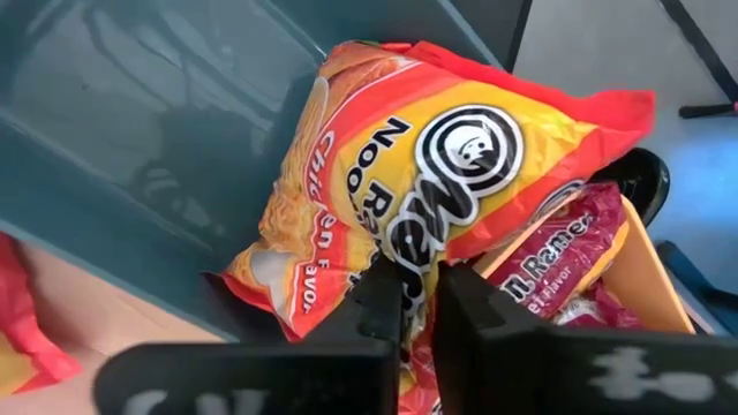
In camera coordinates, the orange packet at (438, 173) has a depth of 8.7 centimetres.
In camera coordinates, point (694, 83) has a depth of 148.5 centimetres.
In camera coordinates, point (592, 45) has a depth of 130.3 centimetres.
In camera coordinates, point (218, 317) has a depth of 14.5 centimetres.
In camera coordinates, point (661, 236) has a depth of 154.4 centimetres.
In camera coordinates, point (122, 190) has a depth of 16.9 centimetres.
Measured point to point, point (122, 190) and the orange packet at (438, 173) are 15.2 centimetres apart.
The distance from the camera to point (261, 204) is 18.8 centimetres.
